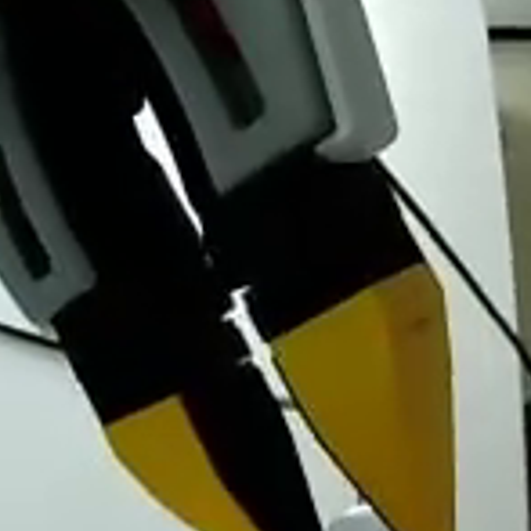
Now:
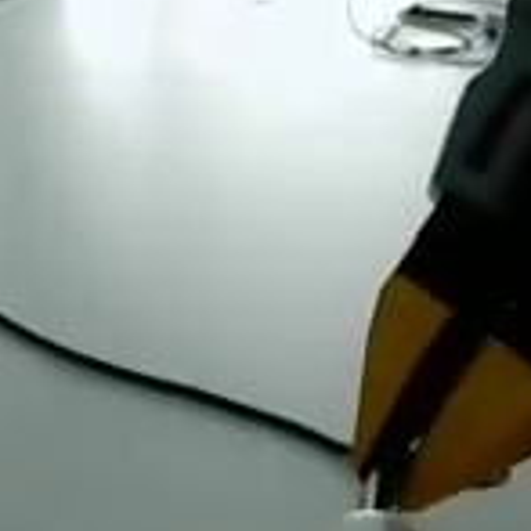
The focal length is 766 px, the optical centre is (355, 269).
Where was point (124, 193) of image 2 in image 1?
hidden
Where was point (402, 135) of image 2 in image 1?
hidden
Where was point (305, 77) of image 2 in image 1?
out of view
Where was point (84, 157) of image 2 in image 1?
out of view
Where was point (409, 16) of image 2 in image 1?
out of view
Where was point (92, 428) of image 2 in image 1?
out of view
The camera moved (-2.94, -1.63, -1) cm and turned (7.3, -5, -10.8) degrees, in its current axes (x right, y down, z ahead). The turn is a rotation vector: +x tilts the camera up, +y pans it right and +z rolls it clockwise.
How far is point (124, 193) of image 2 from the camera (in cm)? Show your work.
In image 1: hidden, so can't triangulate
Depth by eye ≈ 64.5 cm
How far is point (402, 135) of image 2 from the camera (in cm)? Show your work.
In image 1: hidden, so can't triangulate
Depth by eye ≈ 76.3 cm
